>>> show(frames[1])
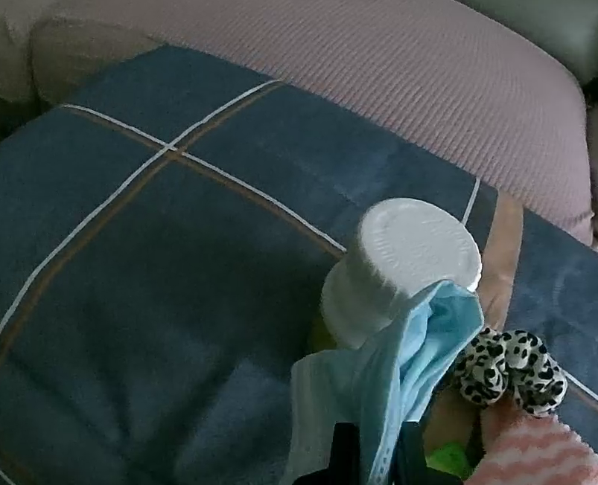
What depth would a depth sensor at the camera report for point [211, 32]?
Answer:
That's 18.4 in.
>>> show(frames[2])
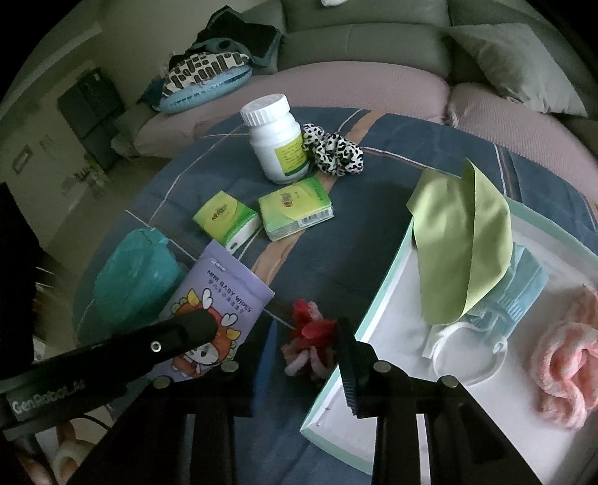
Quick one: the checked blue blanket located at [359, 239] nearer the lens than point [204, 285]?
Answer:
No
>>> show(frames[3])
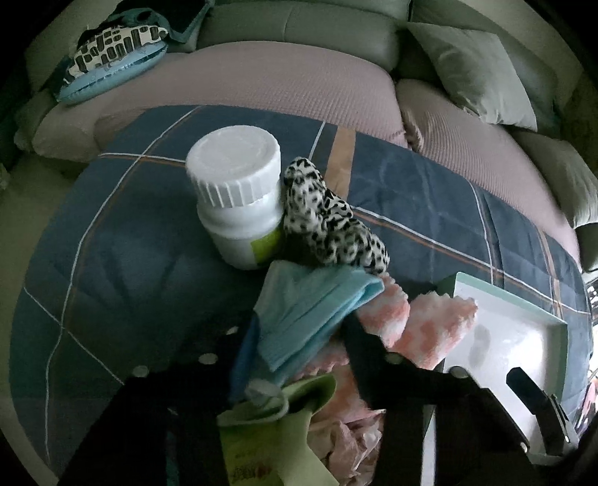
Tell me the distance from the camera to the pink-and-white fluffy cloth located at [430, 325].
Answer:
4.8 in or so.
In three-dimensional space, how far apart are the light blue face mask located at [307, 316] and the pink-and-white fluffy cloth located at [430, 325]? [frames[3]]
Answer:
The distance is about 3.2 in.
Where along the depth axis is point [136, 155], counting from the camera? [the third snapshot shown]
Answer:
I'd say 8.4 in.
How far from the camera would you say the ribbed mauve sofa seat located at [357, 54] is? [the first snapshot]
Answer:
18.7 in from the camera.
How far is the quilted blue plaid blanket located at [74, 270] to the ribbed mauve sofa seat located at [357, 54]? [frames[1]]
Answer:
The distance is about 14.8 in.
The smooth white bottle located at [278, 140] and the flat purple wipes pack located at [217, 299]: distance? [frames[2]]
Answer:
My estimate is 6.6 in.
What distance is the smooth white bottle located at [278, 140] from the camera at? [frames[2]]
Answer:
About 8.3 in from the camera.
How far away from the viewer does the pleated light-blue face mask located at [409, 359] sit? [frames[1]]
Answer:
The pleated light-blue face mask located at [409, 359] sits about 4.5 in away.
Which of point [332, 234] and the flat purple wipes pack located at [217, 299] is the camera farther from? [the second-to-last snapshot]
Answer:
Point [332, 234] is further.
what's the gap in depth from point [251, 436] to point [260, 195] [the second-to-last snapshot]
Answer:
About 5.0 in further away.
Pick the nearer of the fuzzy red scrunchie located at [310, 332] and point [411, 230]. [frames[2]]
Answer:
The fuzzy red scrunchie located at [310, 332] is nearer.
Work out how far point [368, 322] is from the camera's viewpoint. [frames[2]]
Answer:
5.2 in, roughly.
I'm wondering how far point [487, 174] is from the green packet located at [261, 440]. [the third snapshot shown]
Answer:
19.3 in or so.
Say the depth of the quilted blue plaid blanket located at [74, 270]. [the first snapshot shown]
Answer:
The depth is 9.0 in.
